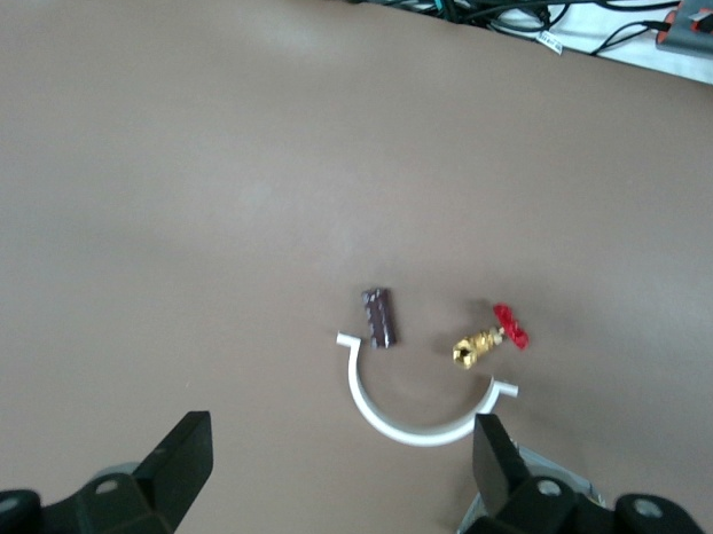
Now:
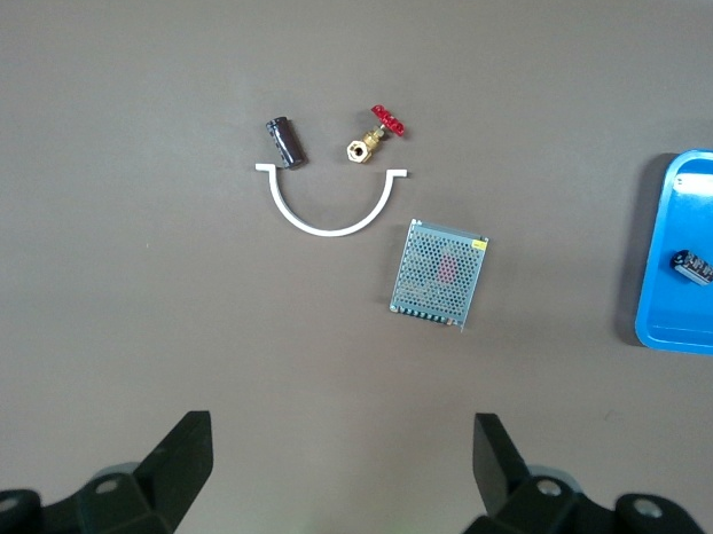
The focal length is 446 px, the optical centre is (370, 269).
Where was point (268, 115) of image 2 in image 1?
[367, 278]
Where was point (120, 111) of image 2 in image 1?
[200, 232]
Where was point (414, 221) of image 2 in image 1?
hidden
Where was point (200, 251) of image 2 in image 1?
[245, 409]
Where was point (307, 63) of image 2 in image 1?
[427, 231]
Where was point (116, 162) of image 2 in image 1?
[179, 284]
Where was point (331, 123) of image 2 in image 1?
[438, 305]
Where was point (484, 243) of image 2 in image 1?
hidden
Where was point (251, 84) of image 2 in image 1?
[355, 238]
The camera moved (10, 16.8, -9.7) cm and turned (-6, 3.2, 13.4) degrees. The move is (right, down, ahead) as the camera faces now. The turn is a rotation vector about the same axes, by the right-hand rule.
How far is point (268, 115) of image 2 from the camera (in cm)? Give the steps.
In image 1: (367, 278)
Lens distortion: small
Corrected for the turn = (367, 278) rotated by (6, -3.2, -13.4) degrees = (339, 235)
Disparity in y = 235 - 115 = 120 px
Pixels from centre = 235 - 269 = -34 px
Depth = (focal length * move down - pixels from centre * move ahead) / disparity = (446 * 16.8 - (-34) * (-9.7)) / 120 = (7492.8 - 329.8) / 120 = 7163 / 120 = 59.7 cm
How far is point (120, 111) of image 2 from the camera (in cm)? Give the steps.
In image 1: (200, 232)
Lens distortion: small
Corrected for the turn = (200, 232) rotated by (6, -3.2, -13.4) degrees = (160, 228)
Disparity in y = 228 - 111 = 117 px
Pixels from centre = 228 - 269 = -41 px
Depth = (focal length * move down - pixels from centre * move ahead) / disparity = (446 * 16.8 - (-41) * (-9.7)) / 117 = (7492.8 - 397.7) / 117 = 7095.1 / 117 = 60.6 cm
